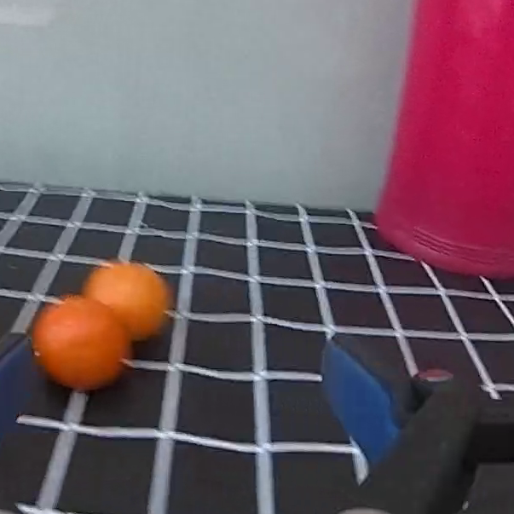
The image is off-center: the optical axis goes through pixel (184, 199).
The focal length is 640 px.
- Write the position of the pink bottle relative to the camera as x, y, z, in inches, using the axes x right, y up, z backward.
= (7.9, 3.5, -14.0)
